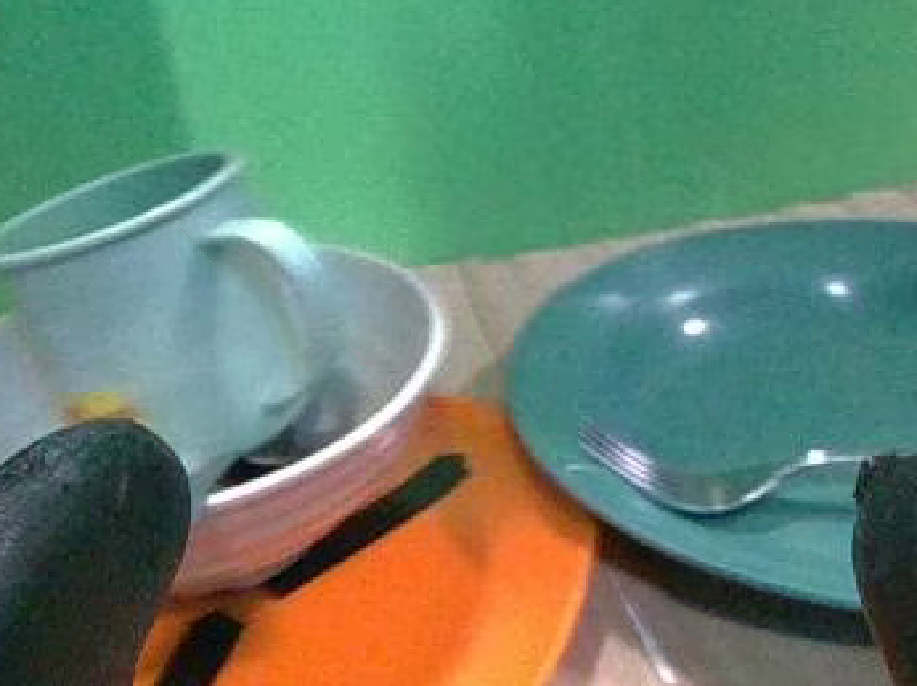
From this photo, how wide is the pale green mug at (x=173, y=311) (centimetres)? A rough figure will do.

It's about 8 centimetres across.

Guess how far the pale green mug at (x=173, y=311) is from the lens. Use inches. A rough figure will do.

I'd say 12 inches.

